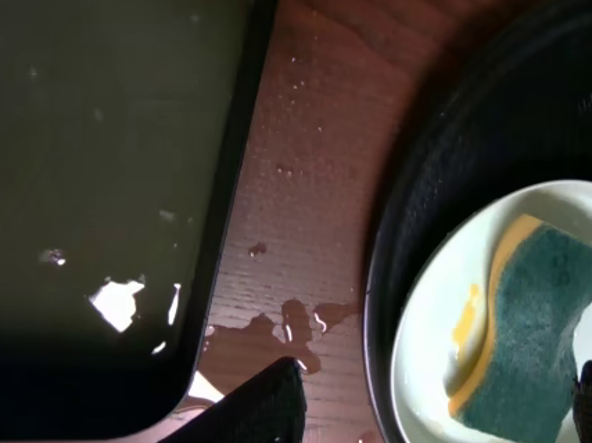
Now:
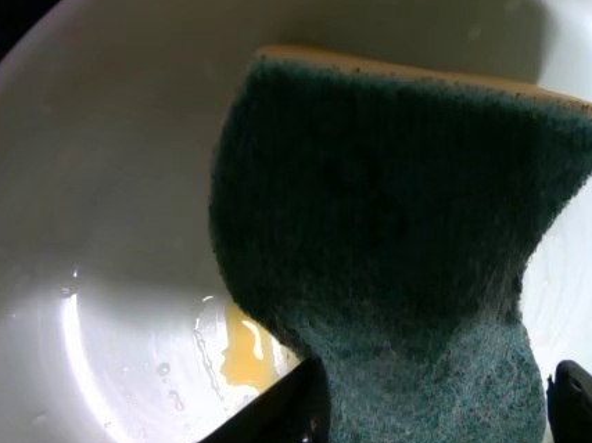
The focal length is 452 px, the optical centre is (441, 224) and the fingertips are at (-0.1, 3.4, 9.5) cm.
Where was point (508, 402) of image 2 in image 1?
[566, 373]
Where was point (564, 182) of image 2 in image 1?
out of view
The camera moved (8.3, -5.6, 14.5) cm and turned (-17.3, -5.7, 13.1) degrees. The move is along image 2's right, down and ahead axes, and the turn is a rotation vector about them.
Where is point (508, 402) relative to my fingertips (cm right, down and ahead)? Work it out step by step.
In image 1: (566, 373)
Lens distortion: small
Corrected for the turn = (566, 373) rotated by (17.3, 5.7, -13.1) degrees = (625, 199)
Shift in y = 199 − 402 = -203 px
Pixels from centre = 199 − 224 = -25 px
Depth = (focal length × move down − pixels from centre × move ahead) ÷ shift = (452 × (-5.6) − (-25) × 14.5) ÷ (-203) = (-2531.2 − (-362.5)) ÷ (-203) = -2168.7 ÷ (-203) = 10.7 cm
Right of the camera = (x − centre x) × depth ÷ focal length = (508 − 441) × 10.7 ÷ 452 = 1.6 cm
Down from the camera = (y − centre y) × depth ÷ focal length = (402 − 224) × 10.7 ÷ 452 = 4.2 cm
From the fingertips = (right, down, depth) − fingertips = (1.6, 4.2, 10.7) − (-0.1, 3.4, 9.5) = (1.7, 0.8, 1.2) cm
Between the fingers? maybe
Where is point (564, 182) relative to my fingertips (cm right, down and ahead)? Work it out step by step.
In image 1: out of view, so can't triangulate
Depth ≈ 7.8 cm
Right of the camera = (x − centre x) × depth ÷ focal length = (564 − 441) × 7.8 ÷ 452 = 2.1 cm
Down from the camera = (y − centre y) × depth ÷ focal length = (182 − 224) × 7.8 ÷ 452 = -0.7 cm
From the fingertips = (right, down, depth) − fingertips = (2.1, -0.7, 7.8) − (-0.1, 3.4, 9.5) = (2.2, -4.1, -1.7) cm
Between the fingers? no
